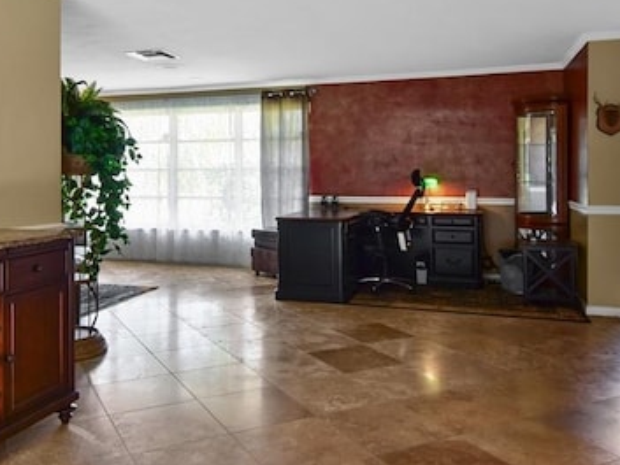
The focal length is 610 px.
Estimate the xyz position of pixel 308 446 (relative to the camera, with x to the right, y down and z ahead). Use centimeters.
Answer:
(-2, 97, 289)

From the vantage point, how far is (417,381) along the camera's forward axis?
12.5 feet

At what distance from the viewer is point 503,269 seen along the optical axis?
6519 millimetres

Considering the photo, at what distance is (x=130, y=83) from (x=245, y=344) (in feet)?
14.6

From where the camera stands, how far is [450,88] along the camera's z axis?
7.19 m

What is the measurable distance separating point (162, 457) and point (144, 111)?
6381 millimetres

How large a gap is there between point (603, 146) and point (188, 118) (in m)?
5.05

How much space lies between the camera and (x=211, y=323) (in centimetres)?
514

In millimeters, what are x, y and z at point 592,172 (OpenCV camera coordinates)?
(2411, -532, 5486)

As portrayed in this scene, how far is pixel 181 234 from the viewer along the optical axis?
27.3ft

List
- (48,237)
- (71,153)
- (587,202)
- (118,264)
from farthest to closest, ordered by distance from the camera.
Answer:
1. (118,264)
2. (587,202)
3. (71,153)
4. (48,237)

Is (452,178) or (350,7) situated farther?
(452,178)

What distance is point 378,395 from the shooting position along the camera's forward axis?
3.56m

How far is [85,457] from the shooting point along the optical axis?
2714mm

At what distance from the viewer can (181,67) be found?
6.50m

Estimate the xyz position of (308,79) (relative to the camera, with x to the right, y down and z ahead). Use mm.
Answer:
(-34, -1931, 7596)

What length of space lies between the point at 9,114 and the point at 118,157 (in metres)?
0.87

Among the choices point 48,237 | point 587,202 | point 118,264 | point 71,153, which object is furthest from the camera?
point 118,264

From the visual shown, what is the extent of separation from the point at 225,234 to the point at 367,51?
3.31 meters

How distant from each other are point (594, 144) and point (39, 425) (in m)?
4.83

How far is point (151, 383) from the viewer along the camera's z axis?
3665 mm

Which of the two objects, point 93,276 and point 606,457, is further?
point 93,276

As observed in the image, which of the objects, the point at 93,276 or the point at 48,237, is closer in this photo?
the point at 48,237
